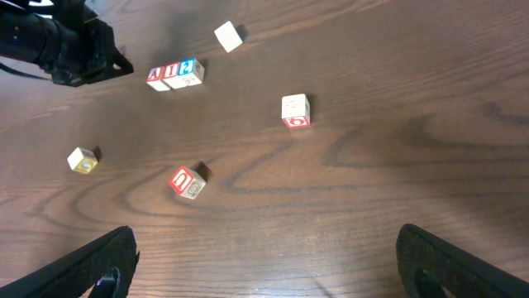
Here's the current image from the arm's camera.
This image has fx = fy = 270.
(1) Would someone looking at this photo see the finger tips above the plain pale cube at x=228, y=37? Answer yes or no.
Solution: No.
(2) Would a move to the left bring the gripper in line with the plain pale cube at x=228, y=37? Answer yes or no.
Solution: Yes.
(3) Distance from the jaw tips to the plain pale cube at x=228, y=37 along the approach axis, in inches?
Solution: Around 15.5 in to go.
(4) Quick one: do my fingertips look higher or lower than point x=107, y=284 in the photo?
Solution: The fingertips are higher in the photo.
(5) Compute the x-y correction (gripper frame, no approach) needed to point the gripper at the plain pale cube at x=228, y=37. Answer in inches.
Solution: It's 2.2 in left and 2.1 in up in the gripper's frame.
